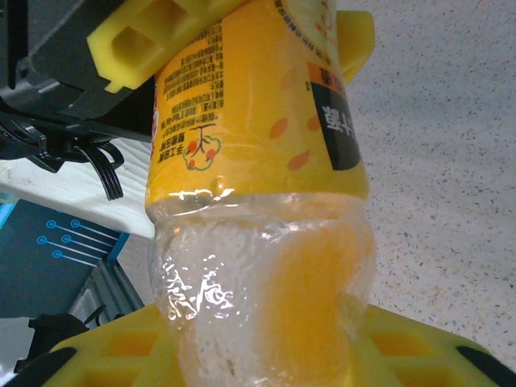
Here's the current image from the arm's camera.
<question>How far away is the bottle seen at [258, 145] from the hand's fingertips? No need to be exact.</question>
<answer>2 inches.</answer>
